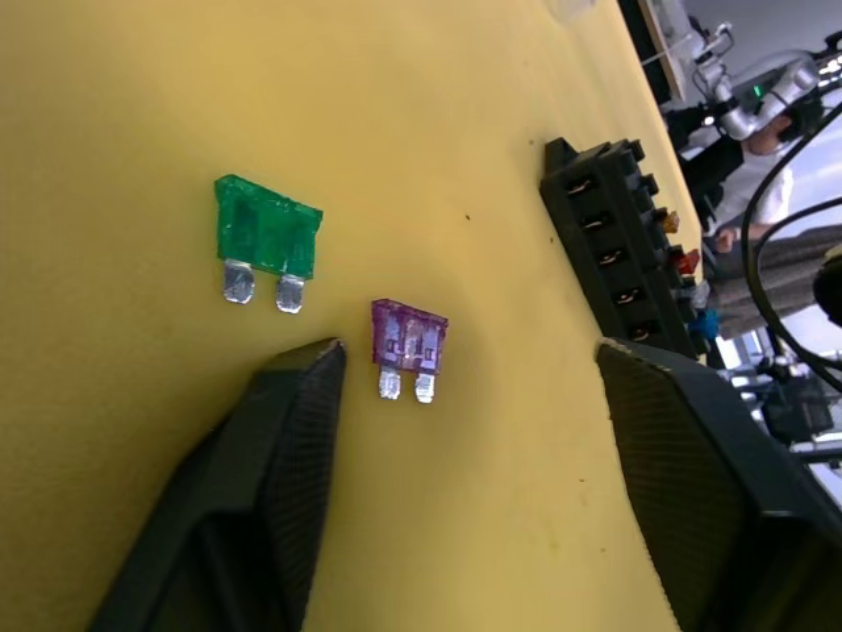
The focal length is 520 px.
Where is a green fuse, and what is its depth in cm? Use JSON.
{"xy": [267, 231], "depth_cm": 8.7}
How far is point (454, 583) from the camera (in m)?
0.100
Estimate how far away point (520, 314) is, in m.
0.153
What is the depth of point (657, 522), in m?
0.074
